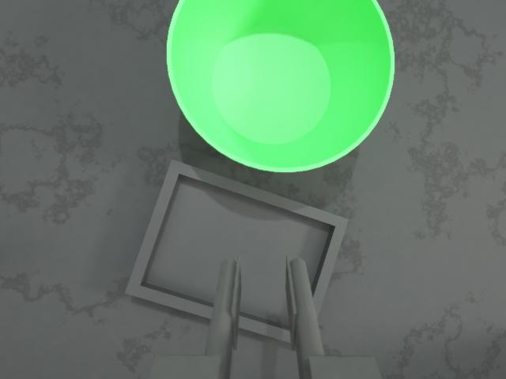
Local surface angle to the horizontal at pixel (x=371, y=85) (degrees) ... 71 degrees
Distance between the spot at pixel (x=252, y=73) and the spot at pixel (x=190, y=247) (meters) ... 0.111 m
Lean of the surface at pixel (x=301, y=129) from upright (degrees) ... 90 degrees
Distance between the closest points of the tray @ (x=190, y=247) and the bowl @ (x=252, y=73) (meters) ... 0.016 m
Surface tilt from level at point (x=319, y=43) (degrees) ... 50 degrees
